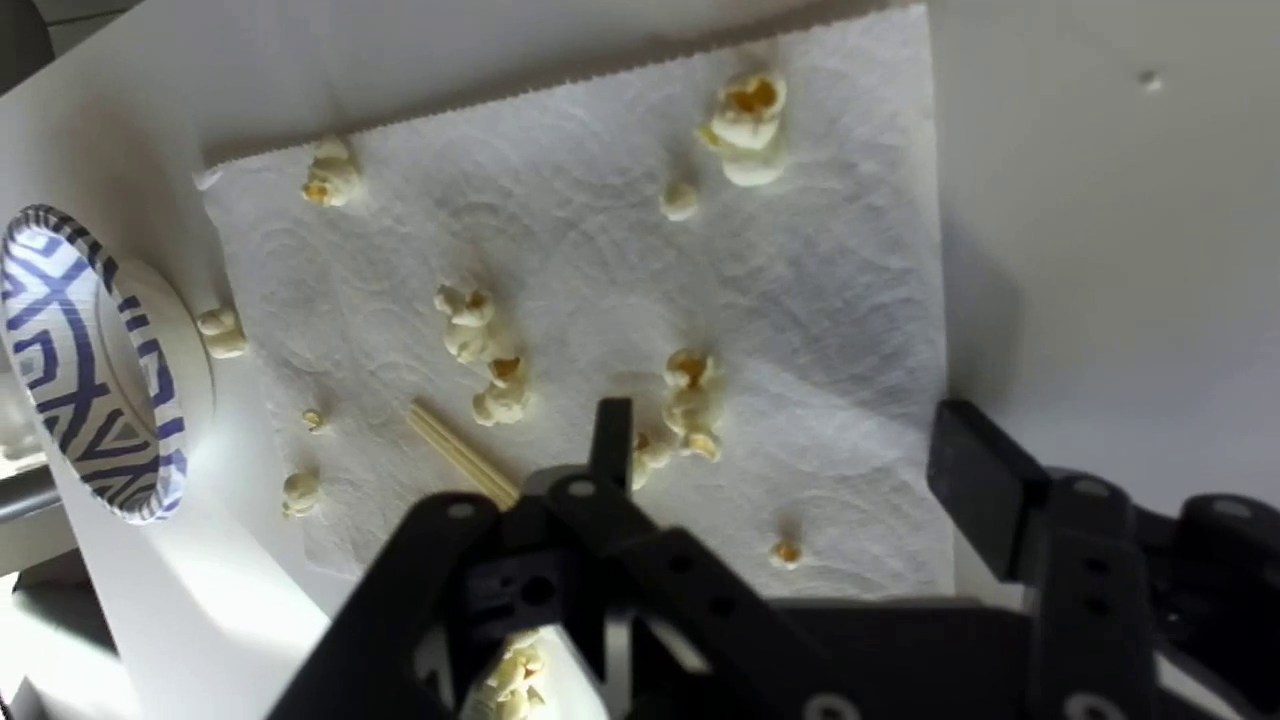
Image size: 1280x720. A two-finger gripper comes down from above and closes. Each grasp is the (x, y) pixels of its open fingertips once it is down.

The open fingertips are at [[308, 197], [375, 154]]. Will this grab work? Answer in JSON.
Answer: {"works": true}

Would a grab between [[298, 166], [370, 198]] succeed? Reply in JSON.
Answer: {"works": true}

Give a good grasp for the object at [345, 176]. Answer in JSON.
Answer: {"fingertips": [[291, 198], [390, 145]]}

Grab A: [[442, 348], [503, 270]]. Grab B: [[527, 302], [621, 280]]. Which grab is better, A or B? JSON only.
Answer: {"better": "A", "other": "misses"}

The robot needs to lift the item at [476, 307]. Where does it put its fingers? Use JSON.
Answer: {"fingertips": [[442, 329], [517, 305]]}

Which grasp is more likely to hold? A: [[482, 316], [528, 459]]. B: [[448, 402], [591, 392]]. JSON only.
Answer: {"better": "B", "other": "blocked"}

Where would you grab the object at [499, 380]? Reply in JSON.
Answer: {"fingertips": [[500, 464], [528, 307]]}

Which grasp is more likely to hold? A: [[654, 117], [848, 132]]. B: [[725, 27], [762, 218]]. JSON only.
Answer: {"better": "A", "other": "slips"}

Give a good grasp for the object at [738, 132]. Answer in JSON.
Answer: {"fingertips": [[671, 118], [825, 136]]}

